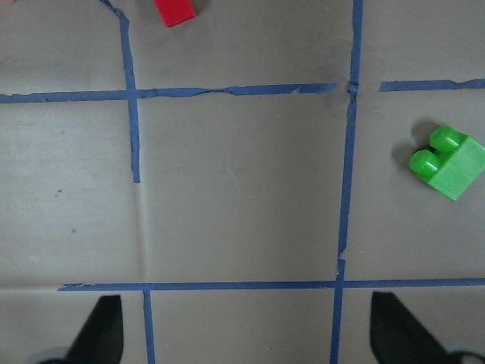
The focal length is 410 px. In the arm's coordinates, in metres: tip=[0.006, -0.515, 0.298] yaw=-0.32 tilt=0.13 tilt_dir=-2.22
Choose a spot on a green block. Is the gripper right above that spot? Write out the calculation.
Green block: pixel (449, 168)
Spot straight below the gripper: (236, 150)
Gap right in the picture ≈ 0.223 m
Gap up in the picture ≈ -0.017 m
Picture right, in the arm's axes = (cos(yaw), sin(yaw)) = (cos(-0.32), sin(-0.32)) = (0.949, -0.315)
Picture up, in the arm's axes = (-sin(yaw), cos(yaw)) = (0.315, 0.949)
Move = gap right × picture right + gap up × picture up = 0.223 × (0.949, -0.315) + (-0.017) × (0.315, 0.949) = (0.206, -0.086) m
Target = tip + move = (0.006, -0.515) + (0.206, -0.086) = (0.212, -0.601) m
Length of the move = √(0.206² + (-0.086)²) = 0.223 m
Lined up (within 0.02 m)? 0.223 ≥ 0.02, so no
